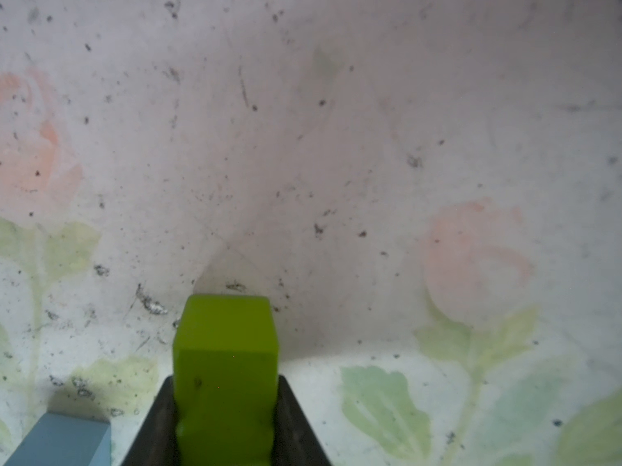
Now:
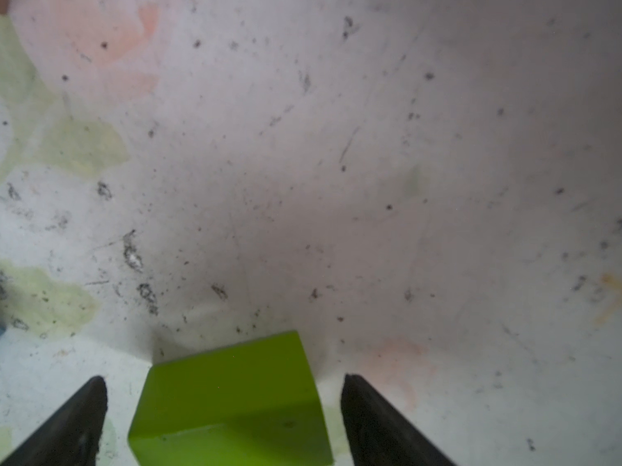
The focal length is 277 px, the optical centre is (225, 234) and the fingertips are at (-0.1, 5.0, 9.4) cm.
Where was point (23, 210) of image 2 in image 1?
[64, 323]
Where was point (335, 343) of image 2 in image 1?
[378, 261]
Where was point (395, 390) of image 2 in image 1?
[487, 263]
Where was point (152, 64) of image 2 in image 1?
[70, 159]
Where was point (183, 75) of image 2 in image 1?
[92, 148]
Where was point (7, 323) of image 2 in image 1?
[108, 416]
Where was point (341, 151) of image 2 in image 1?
[241, 97]
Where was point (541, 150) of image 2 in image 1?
out of view
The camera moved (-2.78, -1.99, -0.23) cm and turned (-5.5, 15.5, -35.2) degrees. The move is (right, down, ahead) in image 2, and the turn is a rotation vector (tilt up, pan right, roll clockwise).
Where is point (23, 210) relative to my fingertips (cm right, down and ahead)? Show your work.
Match in image 1: (64, 323)
Lens distortion: small
With the camera's turn undone = (64, 323) rotated by (5.5, -15.5, 35.2) degrees = (-74, 154)
Shift in x = -74 - 23 = -97 px
Pixels from centre = -74 - 225 = -299 px
Depth = (focal length * move right - pixels from centre * move ahead) / shift = (277 * (-2.78) - (-299) * (-0.23)) / (-97) = (-770.06 - 68.77) / (-97) = -838.83 / (-97) = 8.6 cm
Right of the camera = (x - centre x) * depth / focal length = (23 - 225) * 8.6 / 277 = -6.3 cm
Down from the camera = (y - centre y) * depth / focal length = (210 - 234) * 8.6 / 277 = -0.7 cm
From the fingertips = (right, down, depth) - fingertips = (-6.3, -0.7, 8.6) - (-0.1, 5.0, 9.4) = (-6.2, -5.7, -0.8) cm
Is that point where the fingertips would close? no
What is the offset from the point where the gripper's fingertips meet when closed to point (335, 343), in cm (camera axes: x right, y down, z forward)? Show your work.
Match in image 1: (378, 261)
Lens distortion: small
With the camera's turn undone = (378, 261) rotated by (5.5, -15.5, 35.2) degrees = (263, 288)
Shift in x = 263 - 335 = -72 px
Pixels from centre = 263 - 225 = 38 px
Depth = (focal length * move right - pixels from centre * move ahead) / shift = (277 * (-2.78) - 38 * (-0.23)) / (-72) = (-770.06 - (-8.74)) / (-72) = -761.32 / (-72) = 10.6 cm
Right of the camera ≈ 4.2 cm
Down from the camera ≈ 3.9 cm
From the fingertips = (right, down, depth) - fingertips = (4.2, 3.9, 10.6) - (-0.1, 5.0, 9.4) = (4.3, -1.1, 1.2) cm
Is that point where the fingertips would close? no
